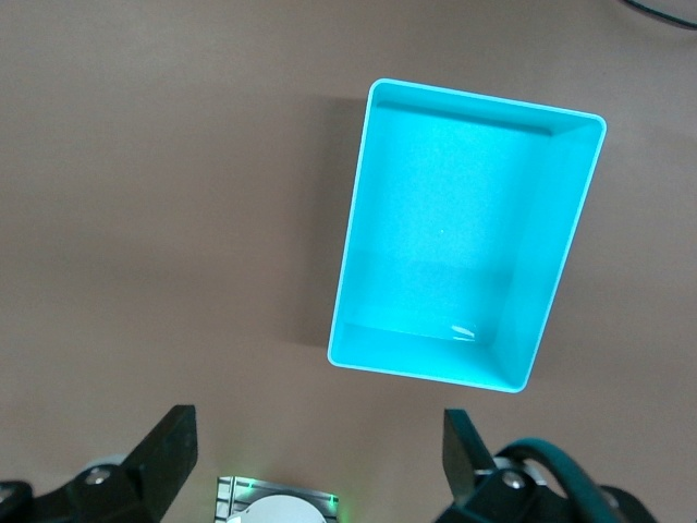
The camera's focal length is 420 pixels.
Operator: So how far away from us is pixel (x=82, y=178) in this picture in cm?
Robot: 54.9 cm
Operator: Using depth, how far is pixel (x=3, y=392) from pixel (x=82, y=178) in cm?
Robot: 37.5 cm
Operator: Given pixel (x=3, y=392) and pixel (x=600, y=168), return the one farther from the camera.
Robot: pixel (x=3, y=392)
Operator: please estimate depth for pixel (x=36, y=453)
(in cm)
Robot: 67.8 cm
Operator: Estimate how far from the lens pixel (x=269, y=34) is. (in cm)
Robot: 49.4 cm
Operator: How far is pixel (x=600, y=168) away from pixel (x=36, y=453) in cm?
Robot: 94.2 cm
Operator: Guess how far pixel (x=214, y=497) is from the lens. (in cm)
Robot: 69.2 cm
